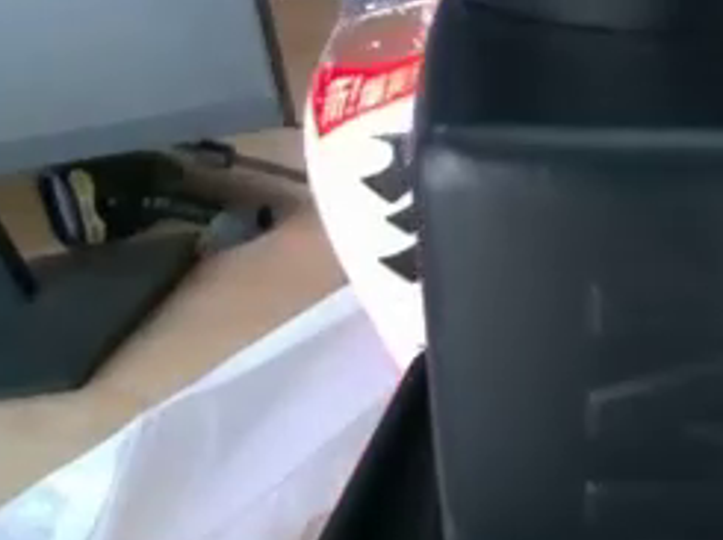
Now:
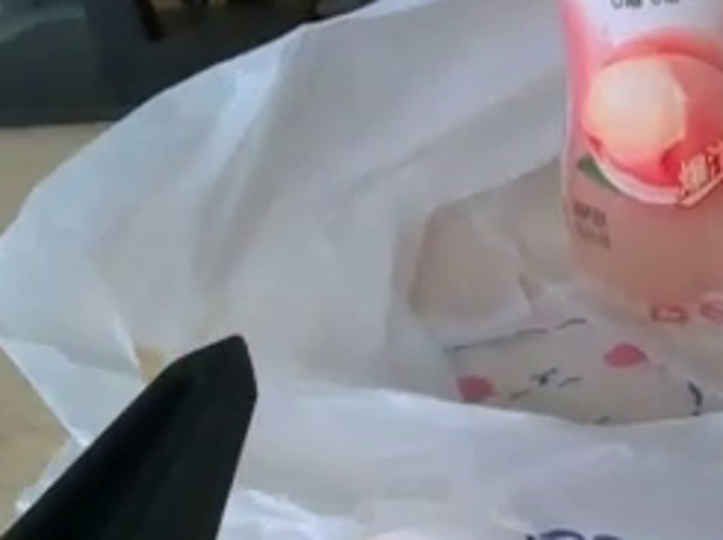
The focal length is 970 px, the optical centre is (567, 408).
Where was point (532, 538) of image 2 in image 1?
out of view
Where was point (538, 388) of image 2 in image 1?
out of view
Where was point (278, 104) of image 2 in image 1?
[122, 495]
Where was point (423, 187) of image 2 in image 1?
[291, 509]
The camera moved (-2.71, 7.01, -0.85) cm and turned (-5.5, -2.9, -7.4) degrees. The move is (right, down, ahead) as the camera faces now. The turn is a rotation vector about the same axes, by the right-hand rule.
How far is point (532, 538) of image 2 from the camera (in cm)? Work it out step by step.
Same point in image 1: out of view, so can't triangulate
Depth ≈ 20.3 cm
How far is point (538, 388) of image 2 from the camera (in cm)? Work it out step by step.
Same point in image 1: out of view, so can't triangulate
Depth ≈ 29.0 cm
